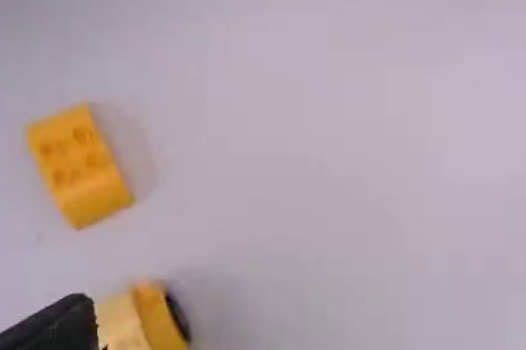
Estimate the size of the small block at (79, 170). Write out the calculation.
Actual size ~ 5.9 cm
Edges: (54, 115), (102, 219)
Size in pixels = sqrt((102 - 54)**2 + (219 - 115)**2) = 115 px
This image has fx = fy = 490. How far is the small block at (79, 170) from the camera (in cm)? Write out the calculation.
Distance from the camera = focal length * actual size / size in pixels = 490 * 5.9 / 115 = 25.1 cm
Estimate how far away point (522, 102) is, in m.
0.326
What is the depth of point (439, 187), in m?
0.297
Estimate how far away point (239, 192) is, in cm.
27.4
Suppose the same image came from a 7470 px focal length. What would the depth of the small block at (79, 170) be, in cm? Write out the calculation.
Distance from the camera = focal length * actual size / size in pixels = 7470 * 5.9 / 115 = 383.2 cm
